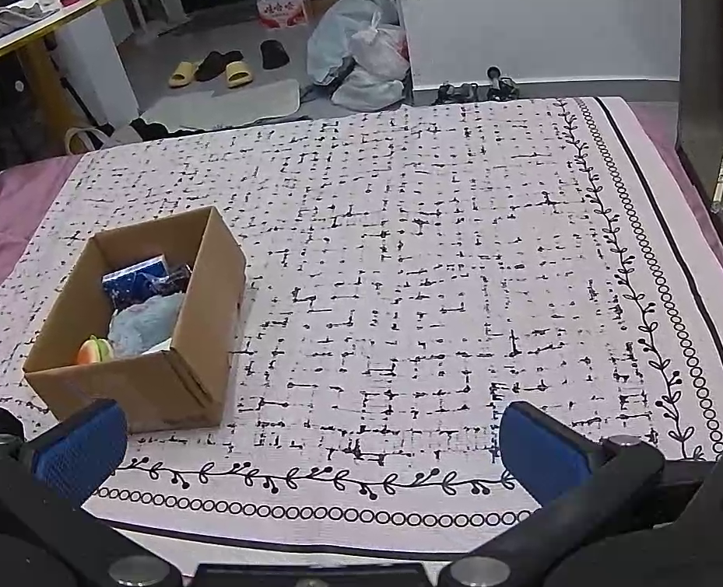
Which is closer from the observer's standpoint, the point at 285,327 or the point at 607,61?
the point at 285,327

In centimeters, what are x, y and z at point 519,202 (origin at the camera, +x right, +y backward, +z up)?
(18.6, -65.7, 10.4)

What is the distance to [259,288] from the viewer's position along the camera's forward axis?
24.43 inches

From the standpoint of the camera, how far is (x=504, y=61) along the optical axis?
1.690 metres

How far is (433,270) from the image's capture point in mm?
600

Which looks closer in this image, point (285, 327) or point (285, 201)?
point (285, 327)

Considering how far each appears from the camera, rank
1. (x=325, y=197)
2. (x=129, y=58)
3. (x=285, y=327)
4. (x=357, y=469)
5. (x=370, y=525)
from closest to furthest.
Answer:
(x=370, y=525)
(x=357, y=469)
(x=285, y=327)
(x=325, y=197)
(x=129, y=58)

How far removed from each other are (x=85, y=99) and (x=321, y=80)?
888 mm

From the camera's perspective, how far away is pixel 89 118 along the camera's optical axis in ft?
6.249

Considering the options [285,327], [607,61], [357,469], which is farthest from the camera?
[607,61]

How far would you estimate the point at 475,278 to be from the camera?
58.0 cm

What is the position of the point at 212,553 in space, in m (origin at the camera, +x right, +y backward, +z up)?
(-0.109, -0.401, -0.199)

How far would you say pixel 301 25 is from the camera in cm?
261.7

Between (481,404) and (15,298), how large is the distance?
62.2 cm

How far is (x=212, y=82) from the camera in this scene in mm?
2298

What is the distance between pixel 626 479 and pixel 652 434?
1.254ft

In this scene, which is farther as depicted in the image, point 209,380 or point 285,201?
point 285,201

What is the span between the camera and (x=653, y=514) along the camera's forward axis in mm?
81

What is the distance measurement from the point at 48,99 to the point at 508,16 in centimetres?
132.1

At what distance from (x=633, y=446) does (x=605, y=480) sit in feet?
0.042

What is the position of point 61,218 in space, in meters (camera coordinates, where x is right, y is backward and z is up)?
(-0.479, -0.836, 0.117)

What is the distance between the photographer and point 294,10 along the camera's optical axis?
2.611 metres

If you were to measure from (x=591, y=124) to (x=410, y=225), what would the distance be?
322 millimetres
